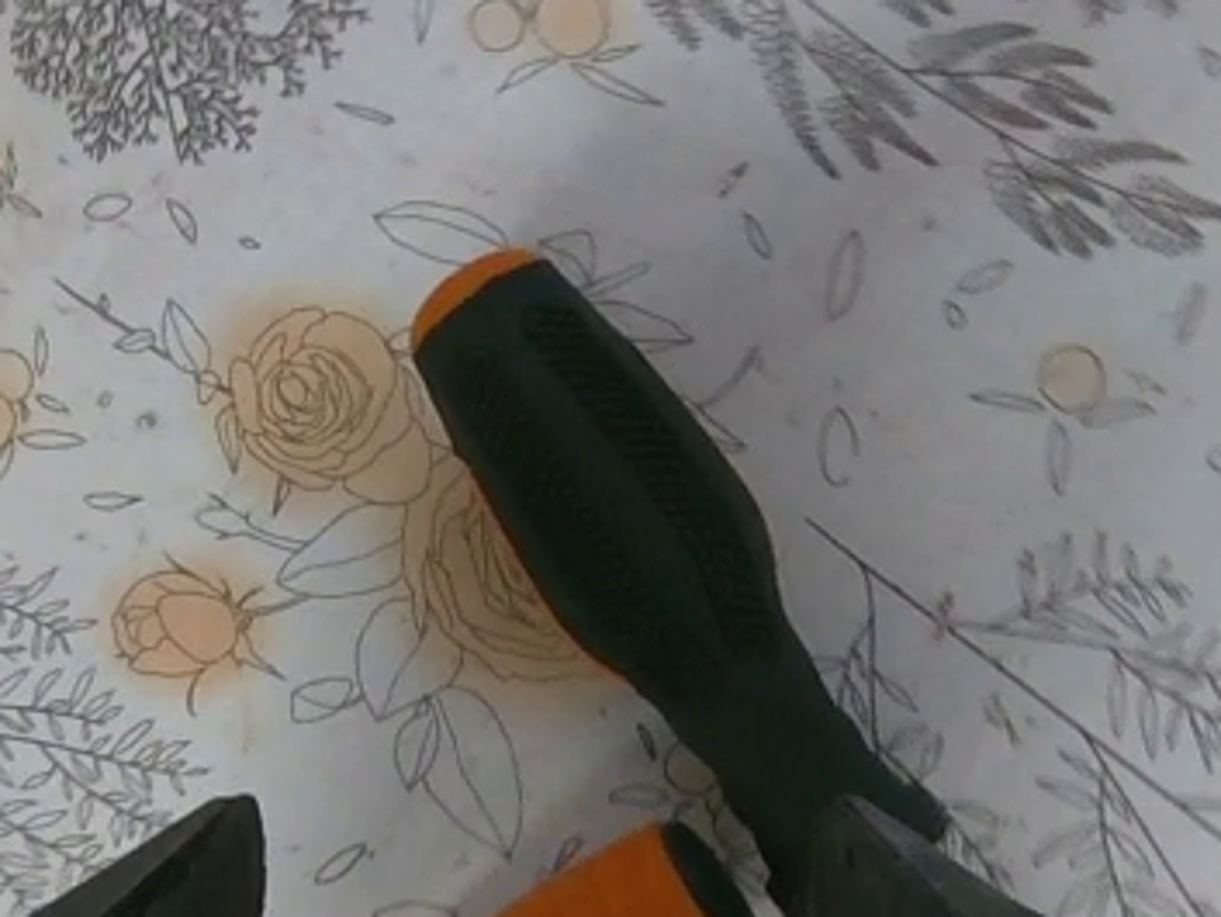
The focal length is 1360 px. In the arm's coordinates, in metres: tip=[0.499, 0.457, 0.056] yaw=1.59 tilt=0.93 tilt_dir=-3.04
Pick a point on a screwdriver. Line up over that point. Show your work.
Screwdriver: pixel (638, 531)
Going straight down, the gripper lands at: (570, 800)
Error right in the image ≈ 0.011 m
Error up in the image ≈ 0.035 m
Image right, in the arm's axes = (cos(yaw), sin(yaw)) = (cos(1.59), sin(1.59)) = (-0.019, 1.000)
Image up, in the arm's axes = (-sin(yaw), cos(yaw)) = (-1.000, -0.019)
Move = error right · image right + error up · image up = 0.011 · (-0.019, 1.000) + 0.035 · (-1.000, -0.019) = (-0.035, 0.010) m
Target = tip + move = (0.499, 0.457) + (-0.035, 0.010) = (0.464, 0.467) m
Distance to move = √((-0.035)² + 0.010²) = 0.036 m
Lined up already (within 0.02 m)? 0.036 ≥ 0.02, so no
